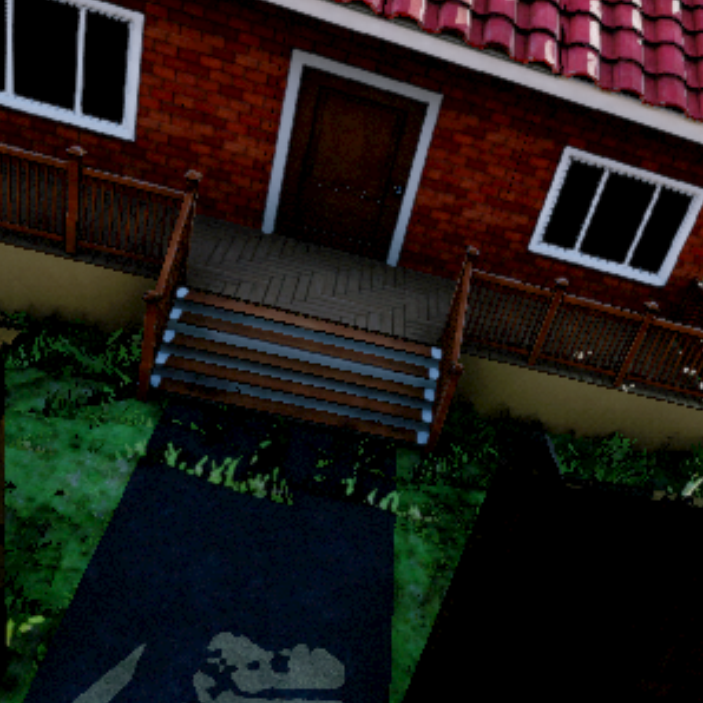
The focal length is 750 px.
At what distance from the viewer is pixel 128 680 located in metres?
5.14

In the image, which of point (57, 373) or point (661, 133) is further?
point (661, 133)

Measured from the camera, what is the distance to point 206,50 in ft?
30.0

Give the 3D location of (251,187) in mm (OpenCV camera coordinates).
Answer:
(-1154, -2005, 9853)

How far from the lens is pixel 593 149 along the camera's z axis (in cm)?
924

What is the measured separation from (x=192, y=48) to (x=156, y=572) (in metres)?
6.00

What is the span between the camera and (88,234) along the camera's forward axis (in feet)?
29.0

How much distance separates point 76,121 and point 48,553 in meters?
5.64

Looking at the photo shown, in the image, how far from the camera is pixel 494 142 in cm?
932

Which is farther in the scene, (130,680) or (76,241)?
(76,241)

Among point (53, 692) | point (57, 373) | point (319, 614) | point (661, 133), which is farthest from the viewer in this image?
point (661, 133)

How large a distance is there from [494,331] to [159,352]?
12.5 feet

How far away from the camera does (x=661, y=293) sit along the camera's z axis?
396 inches

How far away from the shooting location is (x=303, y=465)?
7335 mm

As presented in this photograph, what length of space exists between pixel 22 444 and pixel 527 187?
635 cm

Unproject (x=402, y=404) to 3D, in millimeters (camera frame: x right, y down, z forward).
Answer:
(592, 588, 8159)

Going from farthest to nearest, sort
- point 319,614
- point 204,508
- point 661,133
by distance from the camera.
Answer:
point 661,133, point 204,508, point 319,614

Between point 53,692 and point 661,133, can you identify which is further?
point 661,133

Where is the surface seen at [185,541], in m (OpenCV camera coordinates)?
(-1.28, 1.53, 6.25)

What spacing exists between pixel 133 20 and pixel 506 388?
5795mm

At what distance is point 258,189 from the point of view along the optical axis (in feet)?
32.4

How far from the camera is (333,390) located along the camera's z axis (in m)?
8.13

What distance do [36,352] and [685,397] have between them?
7.19 metres
